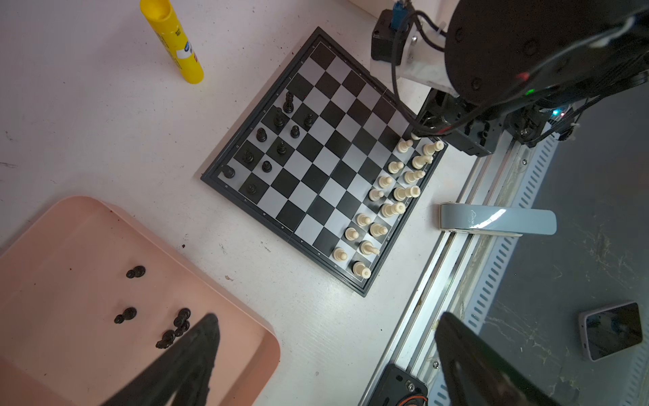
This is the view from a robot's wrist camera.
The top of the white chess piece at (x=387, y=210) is 5.9 cm above the table.
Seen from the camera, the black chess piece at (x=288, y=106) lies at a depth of 28.8 cm.
